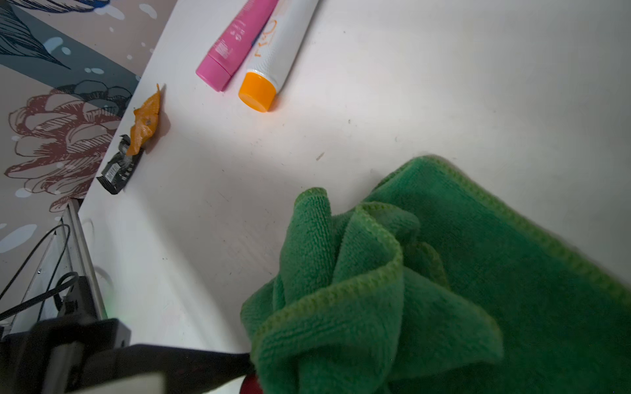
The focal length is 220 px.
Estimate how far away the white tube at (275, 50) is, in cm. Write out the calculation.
Actual span ≈ 3.4 cm
Endpoints: (256, 42), (294, 58)
Span in pixels = sqrt((294 - 256)^2 + (58 - 42)^2) = 41 px
Depth = focal length * actual span / span in pixels = 220 * 3.4 / 41 = 18.2 cm
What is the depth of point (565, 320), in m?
0.076
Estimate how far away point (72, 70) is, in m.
0.400
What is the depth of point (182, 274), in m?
0.213
